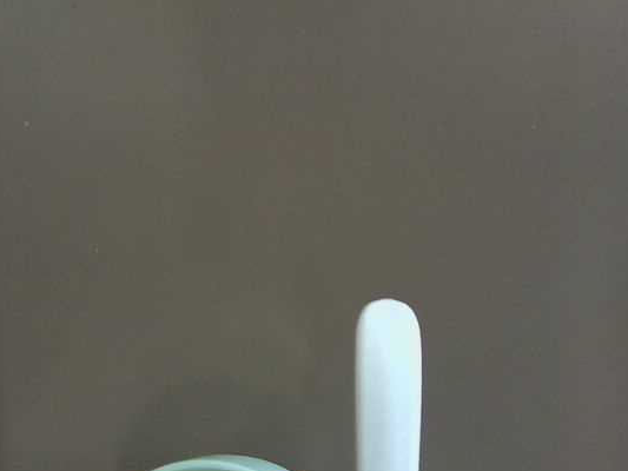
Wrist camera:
Q1. Depth-wise, the point at <26, 172> or the point at <433, 240>: which comes first?
A) the point at <433, 240>
B) the point at <26, 172>
A1. A) the point at <433, 240>

Q2. what is the distance from camera to the point at <35, 11> minus the distance to the point at <371, 405>
A) 30 centimetres
B) 21 centimetres
A2. B) 21 centimetres

Q3. Work out how far the point at <394, 93> is from the camera's viewpoint.
A) 28 centimetres
B) 8 centimetres
C) 15 centimetres
A3. A) 28 centimetres

Q4. If I'm looking through this camera, how far away is the point at <191, 223>?
A) 16 centimetres
B) 60 centimetres
C) 31 centimetres
D) 118 centimetres
A4. C) 31 centimetres

Q5. Give me the depth of the point at <116, 326>.
A) 18 centimetres
B) 57 centimetres
C) 32 centimetres
A5. C) 32 centimetres

